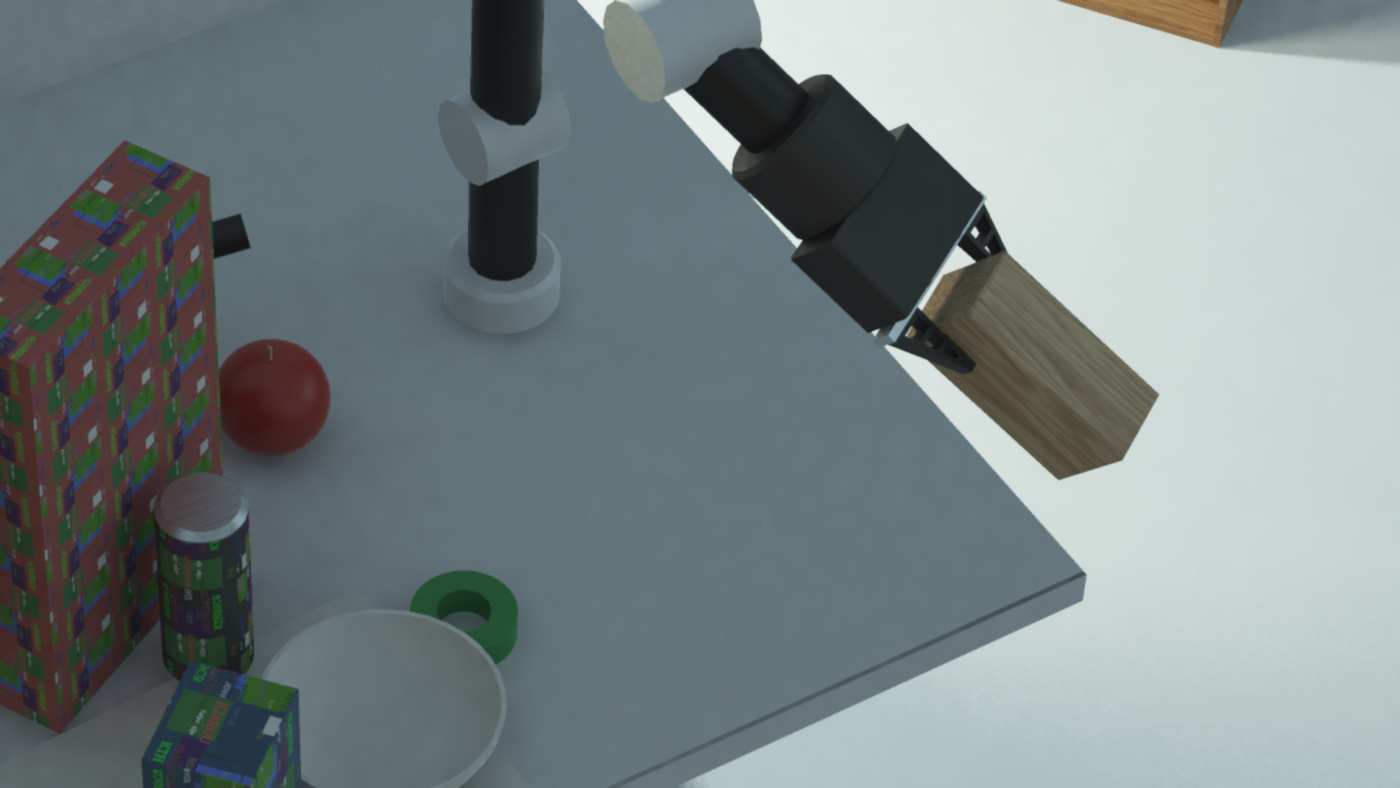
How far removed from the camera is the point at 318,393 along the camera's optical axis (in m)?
2.855

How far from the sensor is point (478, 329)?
2.961m

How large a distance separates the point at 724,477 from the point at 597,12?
135.2 cm

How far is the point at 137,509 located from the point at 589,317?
0.391 metres

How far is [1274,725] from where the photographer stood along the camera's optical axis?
11.959ft

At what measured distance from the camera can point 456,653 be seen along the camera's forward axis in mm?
2742

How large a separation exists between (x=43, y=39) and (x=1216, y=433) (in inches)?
46.37

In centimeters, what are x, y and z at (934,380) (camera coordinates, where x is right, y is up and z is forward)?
(19.1, 1.1, 388.5)

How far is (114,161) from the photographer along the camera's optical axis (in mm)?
2619

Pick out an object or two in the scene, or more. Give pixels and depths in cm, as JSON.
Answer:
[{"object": "can", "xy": [204, 574], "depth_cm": 267.7}, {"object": "bowl", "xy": [391, 701], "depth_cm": 274.7}]

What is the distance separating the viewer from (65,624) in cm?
267.3

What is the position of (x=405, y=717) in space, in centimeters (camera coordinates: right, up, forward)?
(-16.9, -18.6, 273.9)

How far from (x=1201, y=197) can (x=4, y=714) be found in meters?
1.589

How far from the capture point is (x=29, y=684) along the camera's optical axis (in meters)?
2.707

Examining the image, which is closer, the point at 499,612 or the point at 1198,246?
the point at 499,612

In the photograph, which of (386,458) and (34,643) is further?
(386,458)

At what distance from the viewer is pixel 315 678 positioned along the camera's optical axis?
2.740 metres

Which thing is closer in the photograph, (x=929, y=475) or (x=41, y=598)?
(x=41, y=598)
